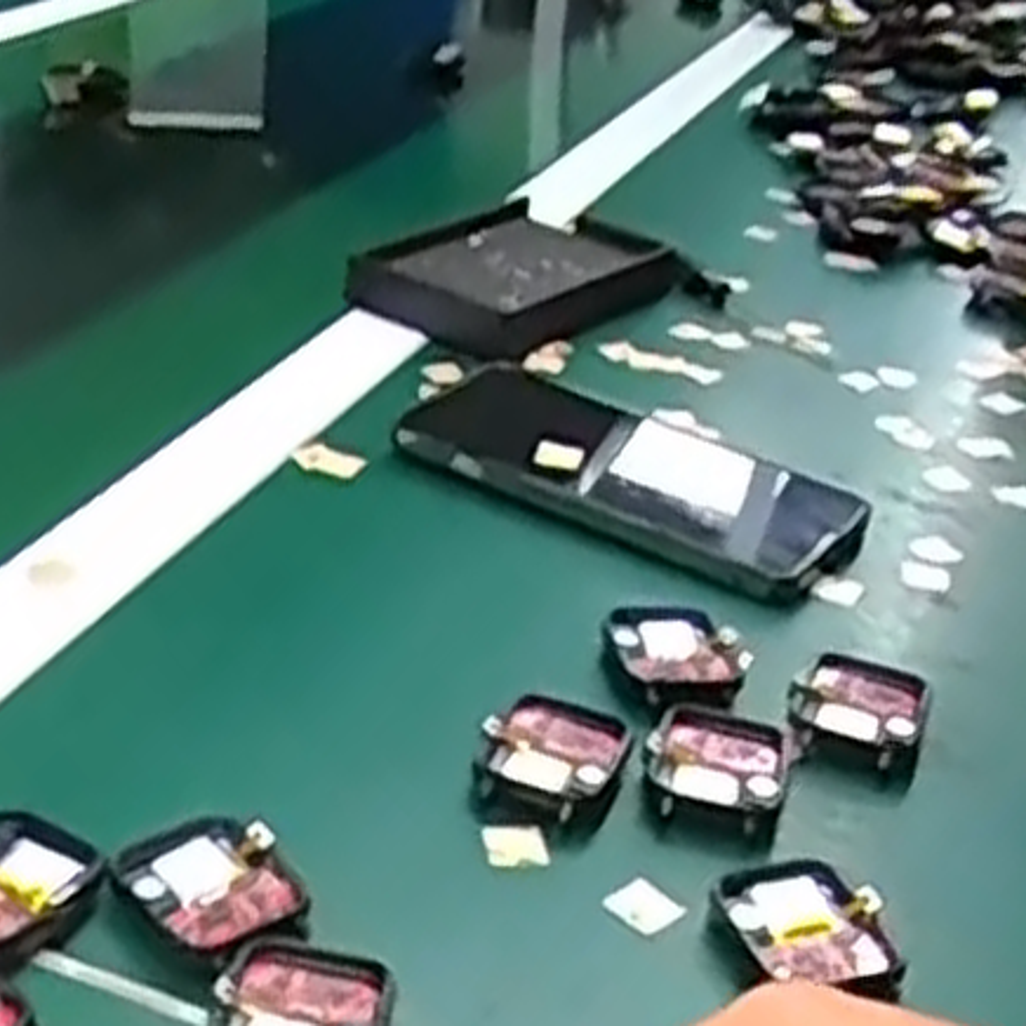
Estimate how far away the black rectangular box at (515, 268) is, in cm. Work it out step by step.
Opposite edges: (344, 295), (689, 273)
Actual size ≈ 15.8 cm
Size in pixels = √((689 - 344)² + (295 - 273)²) = 346 px
Focal length ≈ 1760 px
Distance from the camera = focal length × actual size / size in pixels = 1760 × 15.8 / 346 = 80.4 cm
